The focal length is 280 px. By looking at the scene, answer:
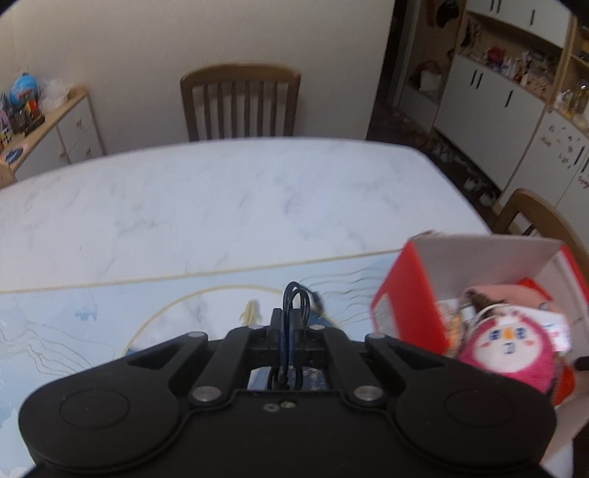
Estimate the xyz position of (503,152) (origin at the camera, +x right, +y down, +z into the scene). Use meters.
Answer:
(1.594, -0.723, 1.493)

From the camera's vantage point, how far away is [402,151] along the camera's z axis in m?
0.536

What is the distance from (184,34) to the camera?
750mm

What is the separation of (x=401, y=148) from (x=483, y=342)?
1.570 feet

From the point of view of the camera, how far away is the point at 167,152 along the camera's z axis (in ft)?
1.530

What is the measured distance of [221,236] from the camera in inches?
13.47

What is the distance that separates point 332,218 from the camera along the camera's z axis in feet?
1.241

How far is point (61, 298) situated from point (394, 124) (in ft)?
9.545

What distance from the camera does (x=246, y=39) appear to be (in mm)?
832

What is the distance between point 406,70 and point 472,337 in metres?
3.109

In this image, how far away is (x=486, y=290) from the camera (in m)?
0.264

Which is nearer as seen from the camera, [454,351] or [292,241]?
[454,351]

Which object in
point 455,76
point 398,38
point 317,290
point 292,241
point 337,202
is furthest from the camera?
point 398,38

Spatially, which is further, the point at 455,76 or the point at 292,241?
the point at 455,76

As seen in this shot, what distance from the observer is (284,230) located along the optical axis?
1.171 ft

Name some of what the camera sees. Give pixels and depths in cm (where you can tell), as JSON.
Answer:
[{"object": "bundled black cable", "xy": [289, 298]}, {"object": "white printed label", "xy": [384, 308], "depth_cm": 25.2}, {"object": "red box", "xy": [409, 291], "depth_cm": 20.5}, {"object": "table", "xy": [221, 206], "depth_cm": 37.7}]

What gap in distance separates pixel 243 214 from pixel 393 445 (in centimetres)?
35.1

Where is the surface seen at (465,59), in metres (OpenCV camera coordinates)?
(1.478, -1.616, 1.537)
